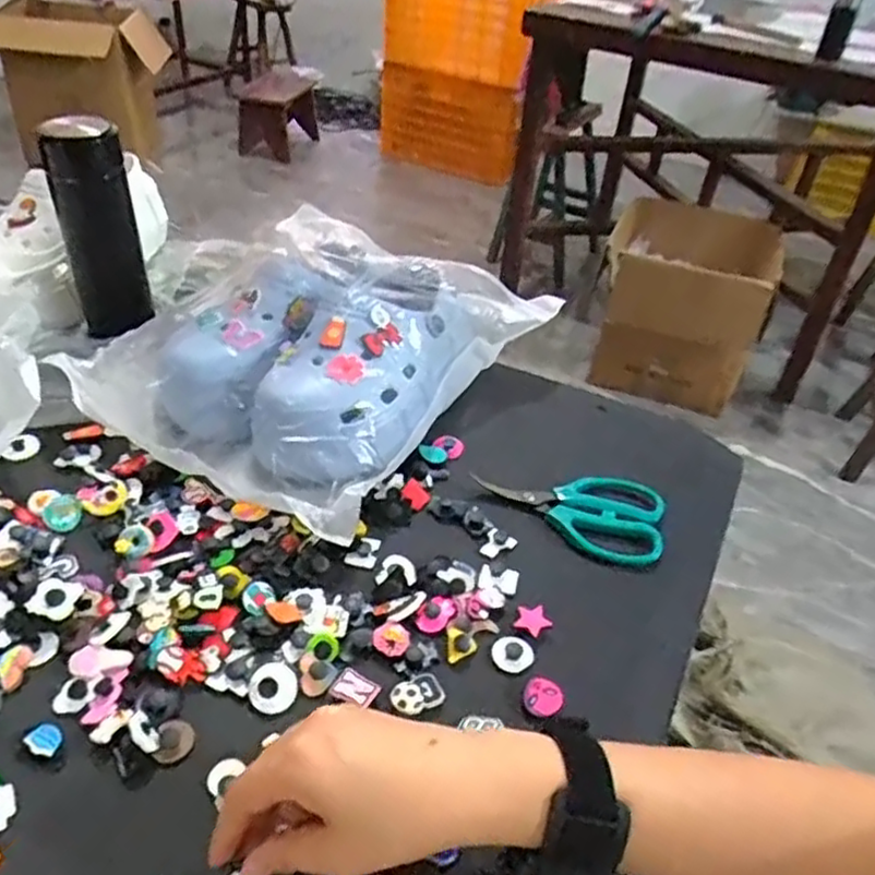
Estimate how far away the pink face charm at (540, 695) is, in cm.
44.1
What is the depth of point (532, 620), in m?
0.479
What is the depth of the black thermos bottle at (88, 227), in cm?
65.3
